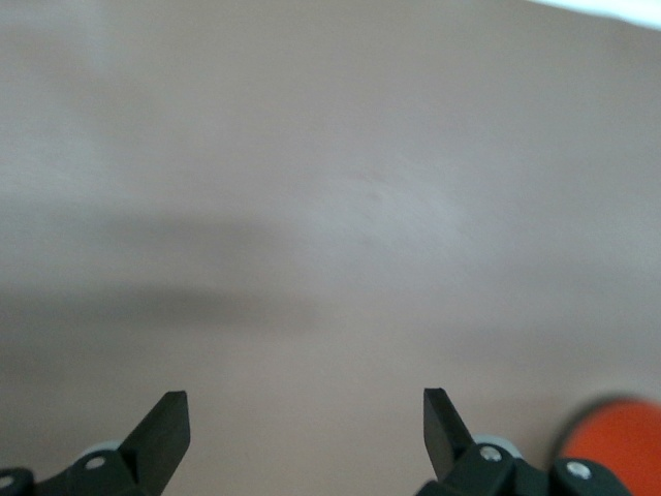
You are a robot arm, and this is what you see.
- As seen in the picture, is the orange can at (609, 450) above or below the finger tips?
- below
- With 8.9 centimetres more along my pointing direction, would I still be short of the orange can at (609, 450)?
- yes
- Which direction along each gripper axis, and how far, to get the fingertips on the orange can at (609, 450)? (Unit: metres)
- right: 0.293 metres, down: 0.170 metres and forward: 0.217 metres
